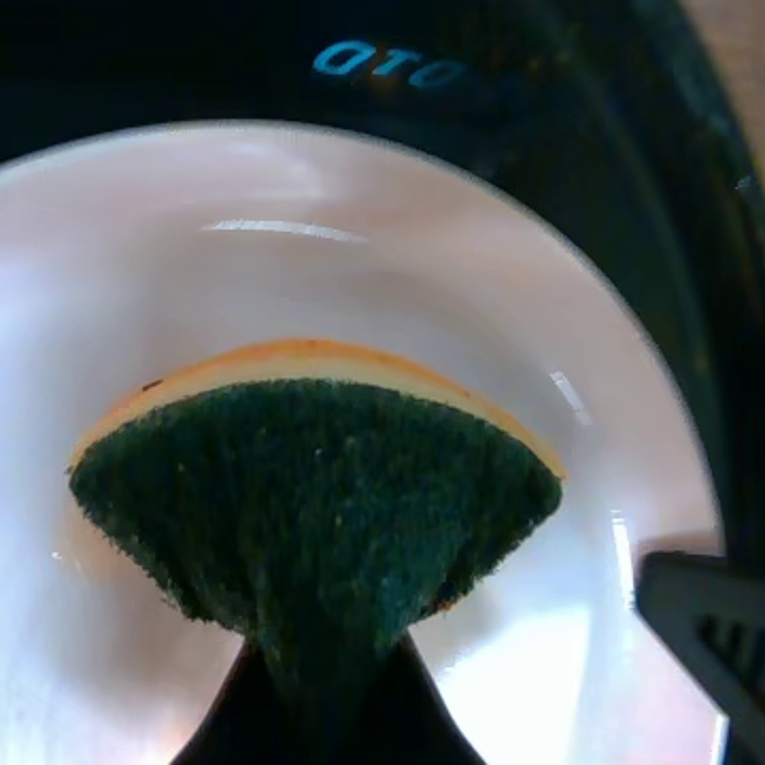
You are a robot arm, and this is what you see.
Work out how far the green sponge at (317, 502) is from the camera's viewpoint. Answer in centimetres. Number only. 7.7
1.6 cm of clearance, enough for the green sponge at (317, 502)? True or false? False
